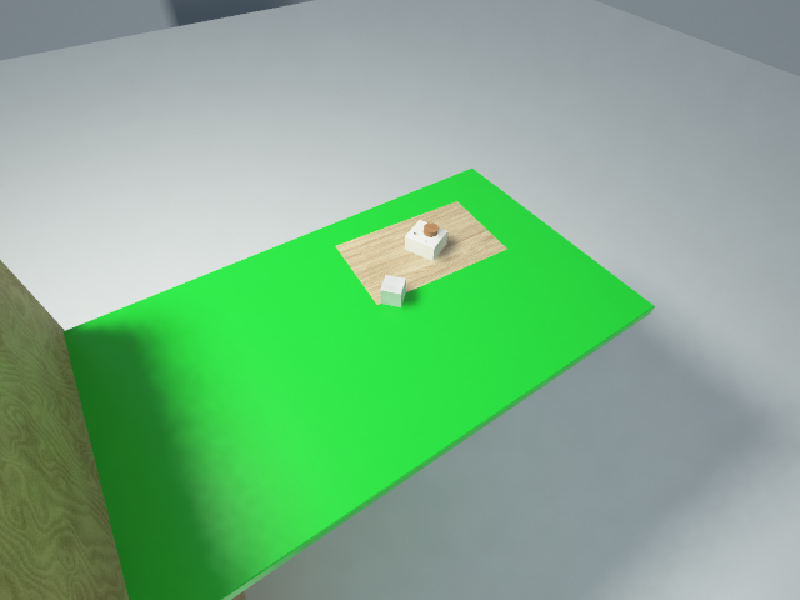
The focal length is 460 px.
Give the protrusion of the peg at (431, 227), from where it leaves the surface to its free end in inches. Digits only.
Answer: 0.5
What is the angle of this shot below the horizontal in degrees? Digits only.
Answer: 50
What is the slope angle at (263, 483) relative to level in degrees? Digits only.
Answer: 0
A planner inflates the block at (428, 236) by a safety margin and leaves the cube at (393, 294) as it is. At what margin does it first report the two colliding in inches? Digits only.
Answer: 4.6
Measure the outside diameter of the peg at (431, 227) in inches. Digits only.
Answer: 1.4
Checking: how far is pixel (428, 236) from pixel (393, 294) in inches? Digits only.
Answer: 7.6
